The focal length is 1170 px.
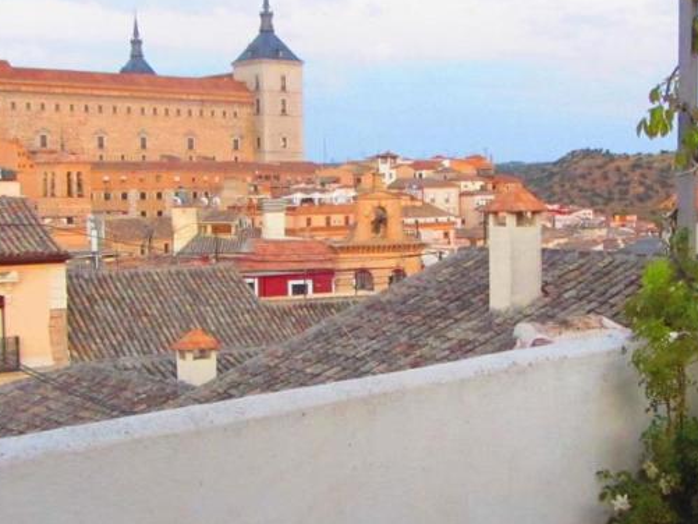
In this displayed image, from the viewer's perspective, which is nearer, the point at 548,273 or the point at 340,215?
the point at 548,273

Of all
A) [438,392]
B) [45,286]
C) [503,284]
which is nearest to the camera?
[438,392]

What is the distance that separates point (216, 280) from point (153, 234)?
96.3 feet

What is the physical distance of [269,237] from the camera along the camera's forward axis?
45.2 m

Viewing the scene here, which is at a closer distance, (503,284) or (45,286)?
(503,284)

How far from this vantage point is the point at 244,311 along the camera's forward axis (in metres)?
29.6

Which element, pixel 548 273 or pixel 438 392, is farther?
pixel 548 273

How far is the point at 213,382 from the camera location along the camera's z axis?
1541cm

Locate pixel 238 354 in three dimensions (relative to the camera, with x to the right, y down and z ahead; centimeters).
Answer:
(-231, 196, 2472)

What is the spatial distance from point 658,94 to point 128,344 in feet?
88.1

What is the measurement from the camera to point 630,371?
3.00 m

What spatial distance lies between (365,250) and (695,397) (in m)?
37.0

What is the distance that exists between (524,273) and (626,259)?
178 centimetres

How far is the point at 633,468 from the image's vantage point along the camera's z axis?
3.00 meters

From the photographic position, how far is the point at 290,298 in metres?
35.3

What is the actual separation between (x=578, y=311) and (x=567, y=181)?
4817 centimetres

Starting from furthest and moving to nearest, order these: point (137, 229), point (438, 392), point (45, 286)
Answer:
point (137, 229)
point (45, 286)
point (438, 392)

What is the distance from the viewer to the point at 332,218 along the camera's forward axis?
68.8m

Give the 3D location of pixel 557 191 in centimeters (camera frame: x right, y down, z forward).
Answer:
(1069, -358, 5991)

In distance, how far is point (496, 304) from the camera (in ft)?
46.4

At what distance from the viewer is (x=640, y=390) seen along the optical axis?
10.0 feet

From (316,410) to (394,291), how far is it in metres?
13.9

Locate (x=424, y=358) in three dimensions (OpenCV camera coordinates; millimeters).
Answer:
(849, 1092, 13161)
